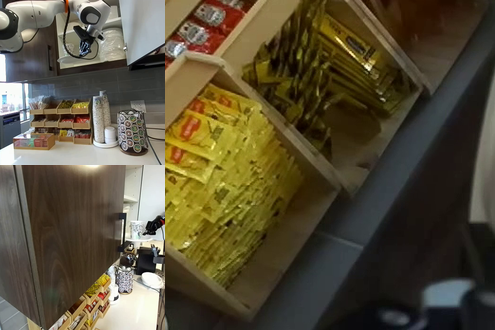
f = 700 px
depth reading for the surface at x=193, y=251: 61.2 cm.
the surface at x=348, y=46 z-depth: 74.4 cm.
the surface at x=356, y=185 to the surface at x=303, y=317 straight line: 14.8 cm.
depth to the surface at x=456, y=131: 34.6 cm.
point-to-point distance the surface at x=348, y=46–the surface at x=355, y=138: 9.8 cm.
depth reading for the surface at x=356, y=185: 72.6 cm.
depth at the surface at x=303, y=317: 67.0 cm.
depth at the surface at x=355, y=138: 75.6 cm.
